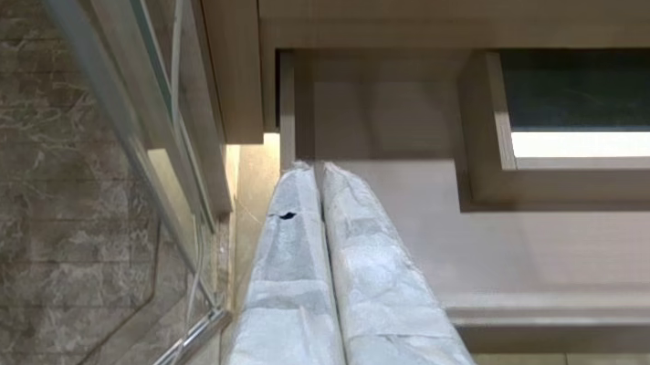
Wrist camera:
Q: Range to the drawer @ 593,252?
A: 31.0 inches
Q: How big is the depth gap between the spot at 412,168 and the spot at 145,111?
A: 14.2 inches
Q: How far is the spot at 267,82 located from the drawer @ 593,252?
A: 18.4 inches
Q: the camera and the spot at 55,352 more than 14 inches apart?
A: Yes
